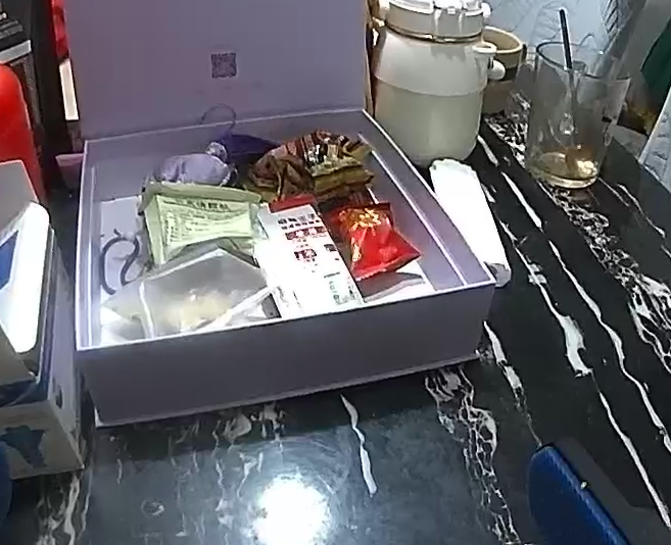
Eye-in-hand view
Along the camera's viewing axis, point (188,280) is 355 mm out.
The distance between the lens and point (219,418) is 325 mm.
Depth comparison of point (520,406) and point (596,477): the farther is point (520,406).
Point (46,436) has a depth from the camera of 267 mm.
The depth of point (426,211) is 410 mm.
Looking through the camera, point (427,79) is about 472 mm away.
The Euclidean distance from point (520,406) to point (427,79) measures 262 mm.
